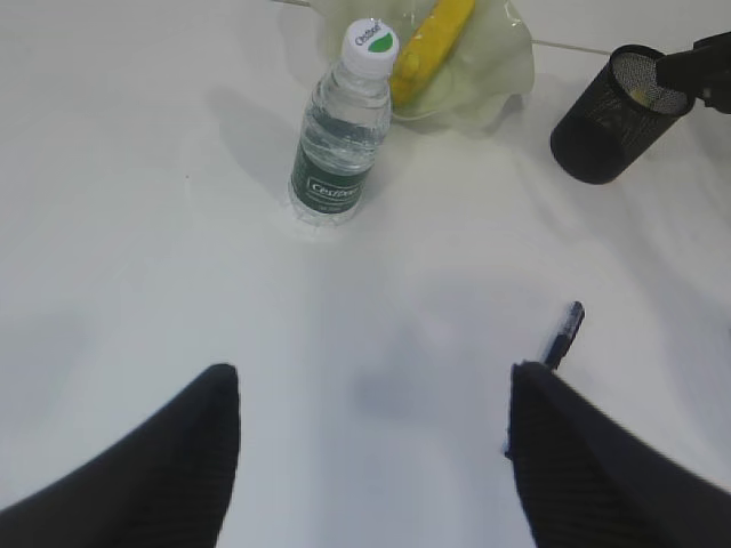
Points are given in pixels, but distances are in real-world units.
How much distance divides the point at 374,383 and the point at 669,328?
0.906 ft

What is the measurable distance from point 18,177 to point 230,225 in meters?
0.155

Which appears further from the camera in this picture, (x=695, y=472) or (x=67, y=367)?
(x=695, y=472)

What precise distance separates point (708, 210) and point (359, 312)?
15.37 inches

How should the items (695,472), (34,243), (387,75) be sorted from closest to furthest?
(387,75), (34,243), (695,472)

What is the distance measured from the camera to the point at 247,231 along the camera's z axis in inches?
17.40

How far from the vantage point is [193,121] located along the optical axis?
476mm

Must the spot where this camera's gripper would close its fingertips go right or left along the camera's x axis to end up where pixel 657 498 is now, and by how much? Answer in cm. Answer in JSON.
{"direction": "right", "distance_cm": 3.4}

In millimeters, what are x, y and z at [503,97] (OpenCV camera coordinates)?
(127, -146, 523)

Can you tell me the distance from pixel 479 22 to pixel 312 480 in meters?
0.457

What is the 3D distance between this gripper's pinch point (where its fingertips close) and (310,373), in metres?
0.291

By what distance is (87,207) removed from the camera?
42.1cm

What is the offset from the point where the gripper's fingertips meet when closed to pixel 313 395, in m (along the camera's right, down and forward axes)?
(-0.039, 0.067, 0.277)

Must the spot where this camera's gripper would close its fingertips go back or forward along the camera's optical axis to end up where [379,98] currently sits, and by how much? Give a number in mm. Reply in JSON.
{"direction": "forward", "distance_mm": 231}

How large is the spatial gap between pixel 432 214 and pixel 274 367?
7.58 inches

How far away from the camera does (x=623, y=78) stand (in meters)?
0.520

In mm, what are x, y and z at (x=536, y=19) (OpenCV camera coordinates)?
(196, -271, 650)

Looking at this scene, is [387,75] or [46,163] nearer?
[387,75]

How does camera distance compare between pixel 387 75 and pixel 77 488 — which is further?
pixel 387 75

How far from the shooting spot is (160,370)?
1.251 ft

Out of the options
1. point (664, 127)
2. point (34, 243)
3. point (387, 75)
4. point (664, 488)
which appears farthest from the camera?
point (664, 127)

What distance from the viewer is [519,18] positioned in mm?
560

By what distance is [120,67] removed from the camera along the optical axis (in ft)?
1.585

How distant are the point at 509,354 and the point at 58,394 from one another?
0.323m

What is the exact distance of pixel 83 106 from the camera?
0.458m

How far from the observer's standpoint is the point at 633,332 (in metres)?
0.486

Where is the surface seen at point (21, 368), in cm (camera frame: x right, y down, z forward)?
(-22.0, 7.2, 36.3)
